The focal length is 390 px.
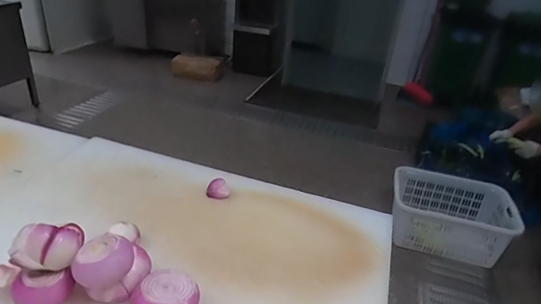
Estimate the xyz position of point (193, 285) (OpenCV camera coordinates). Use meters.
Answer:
(-0.121, 0.208, 0.602)

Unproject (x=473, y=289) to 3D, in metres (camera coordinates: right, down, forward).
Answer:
(0.892, 0.608, 1.698)

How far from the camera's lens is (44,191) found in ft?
2.649

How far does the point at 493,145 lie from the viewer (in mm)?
2240

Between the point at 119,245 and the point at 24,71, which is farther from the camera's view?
the point at 24,71

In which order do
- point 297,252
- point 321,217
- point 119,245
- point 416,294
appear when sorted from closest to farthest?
point 119,245 < point 297,252 < point 321,217 < point 416,294

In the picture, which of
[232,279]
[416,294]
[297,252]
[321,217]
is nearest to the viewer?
[232,279]

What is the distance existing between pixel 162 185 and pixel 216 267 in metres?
0.251

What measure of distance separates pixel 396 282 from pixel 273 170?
39.61 inches

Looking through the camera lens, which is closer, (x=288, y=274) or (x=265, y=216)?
(x=288, y=274)

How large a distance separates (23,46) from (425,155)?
2555mm

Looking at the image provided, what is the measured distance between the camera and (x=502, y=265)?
1.789m

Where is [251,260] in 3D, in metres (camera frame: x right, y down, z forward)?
(-0.036, 0.205, 0.729)

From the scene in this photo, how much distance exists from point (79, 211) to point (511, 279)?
182.1cm

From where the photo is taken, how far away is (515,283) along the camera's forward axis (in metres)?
1.727

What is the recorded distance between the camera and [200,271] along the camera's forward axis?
2.244ft

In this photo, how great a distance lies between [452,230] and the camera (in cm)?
175.5

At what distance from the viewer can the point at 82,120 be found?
2.631 m

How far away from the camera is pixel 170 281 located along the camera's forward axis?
598mm

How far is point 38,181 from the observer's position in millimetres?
831

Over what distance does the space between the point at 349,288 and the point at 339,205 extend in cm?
20.7

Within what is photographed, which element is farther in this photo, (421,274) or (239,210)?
(421,274)

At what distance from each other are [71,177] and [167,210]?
0.780ft
